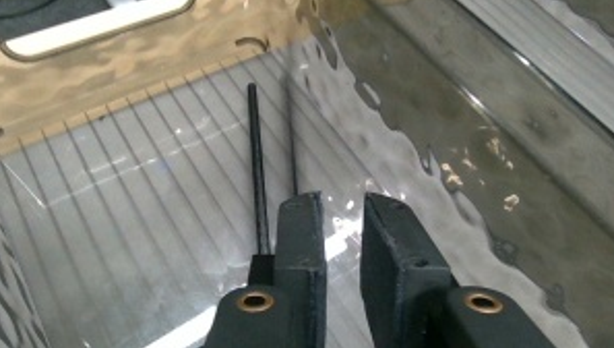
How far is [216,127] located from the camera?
0.714ft

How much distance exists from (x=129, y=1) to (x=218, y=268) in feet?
0.40

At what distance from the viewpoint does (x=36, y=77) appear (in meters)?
0.20

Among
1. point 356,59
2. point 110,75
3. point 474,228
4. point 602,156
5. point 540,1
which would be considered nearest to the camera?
point 602,156

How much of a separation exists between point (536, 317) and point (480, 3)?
21.5cm

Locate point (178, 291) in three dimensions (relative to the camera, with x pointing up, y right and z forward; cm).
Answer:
(-4.6, -5.1, 17.4)

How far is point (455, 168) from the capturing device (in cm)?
16.3

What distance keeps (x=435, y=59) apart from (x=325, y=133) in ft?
0.26

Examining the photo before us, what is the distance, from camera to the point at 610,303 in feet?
0.42

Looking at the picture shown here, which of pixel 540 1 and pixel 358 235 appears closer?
pixel 358 235

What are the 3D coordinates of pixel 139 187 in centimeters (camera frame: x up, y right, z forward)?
(-0.6, -7.4, 19.7)

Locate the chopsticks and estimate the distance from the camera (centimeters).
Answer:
(259, 168), 20.6 centimeters

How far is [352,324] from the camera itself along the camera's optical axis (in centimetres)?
17.3

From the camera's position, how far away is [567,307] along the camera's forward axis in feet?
0.47

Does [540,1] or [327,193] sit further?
[540,1]

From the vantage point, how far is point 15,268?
0.552 ft

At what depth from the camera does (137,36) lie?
0.693 ft

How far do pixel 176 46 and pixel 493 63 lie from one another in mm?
148
